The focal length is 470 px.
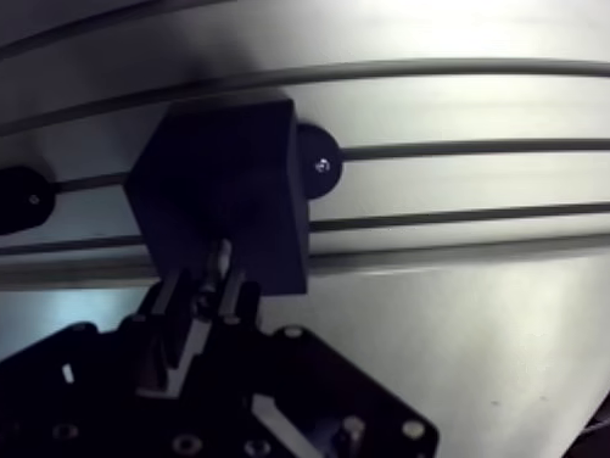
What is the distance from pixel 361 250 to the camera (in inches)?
12.11

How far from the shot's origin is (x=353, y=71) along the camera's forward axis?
9.29 inches

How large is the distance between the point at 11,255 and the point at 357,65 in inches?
11.74

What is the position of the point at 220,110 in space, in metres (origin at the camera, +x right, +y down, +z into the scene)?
(-0.045, -0.064, 0.244)

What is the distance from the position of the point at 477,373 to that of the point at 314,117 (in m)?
0.270

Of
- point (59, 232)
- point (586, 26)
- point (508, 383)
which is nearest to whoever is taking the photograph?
point (586, 26)

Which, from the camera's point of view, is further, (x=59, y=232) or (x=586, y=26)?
(x=59, y=232)

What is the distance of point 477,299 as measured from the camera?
0.319m

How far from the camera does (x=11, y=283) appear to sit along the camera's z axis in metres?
0.331

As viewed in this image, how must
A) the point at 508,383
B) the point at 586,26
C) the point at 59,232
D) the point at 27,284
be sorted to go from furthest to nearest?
1. the point at 508,383
2. the point at 27,284
3. the point at 59,232
4. the point at 586,26

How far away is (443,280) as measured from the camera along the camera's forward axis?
0.309m

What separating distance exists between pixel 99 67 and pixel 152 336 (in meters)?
0.175

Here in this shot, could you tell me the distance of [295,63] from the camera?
0.229 metres

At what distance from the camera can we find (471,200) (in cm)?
27.8

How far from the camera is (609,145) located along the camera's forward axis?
0.822 ft

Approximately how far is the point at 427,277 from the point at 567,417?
0.990 ft

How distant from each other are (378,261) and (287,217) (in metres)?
0.119

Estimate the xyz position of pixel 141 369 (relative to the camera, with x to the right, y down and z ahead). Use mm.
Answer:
(-41, 36, 110)

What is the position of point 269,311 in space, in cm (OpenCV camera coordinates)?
(-2.6, 6.0, 33.6)

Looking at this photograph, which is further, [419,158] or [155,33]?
[419,158]

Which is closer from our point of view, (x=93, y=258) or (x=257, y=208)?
(x=257, y=208)

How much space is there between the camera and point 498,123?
24.5cm

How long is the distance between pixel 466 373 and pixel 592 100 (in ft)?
0.821
